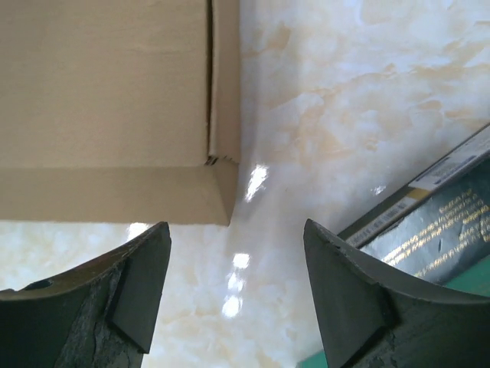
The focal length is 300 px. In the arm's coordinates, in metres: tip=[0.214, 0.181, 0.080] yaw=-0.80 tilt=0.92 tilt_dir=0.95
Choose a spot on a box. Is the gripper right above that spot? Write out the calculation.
Box: at (429, 230)
Going straight down, the gripper lands at: (259, 217)
Gap right in the picture ≈ 0.095 m
Gap up in the picture ≈ -0.001 m
Picture right, in the arm's axes = (cos(yaw), sin(yaw)) = (cos(-0.80), sin(-0.80)) = (0.697, -0.717)
Picture up, in the arm's axes = (-sin(yaw), cos(yaw)) = (0.717, 0.697)
Move = gap right × picture right + gap up × picture up = 0.095 × (0.697, -0.717) + (-0.001) × (0.717, 0.697) = (0.065, -0.069) m
Target = tip + move = (0.214, 0.181) + (0.065, -0.069) = (0.279, 0.112) m
Length of the move = √(0.065² + (-0.069)²) = 0.095 m
Lined up (within 0.02 m)? 0.095 ≥ 0.02, so no
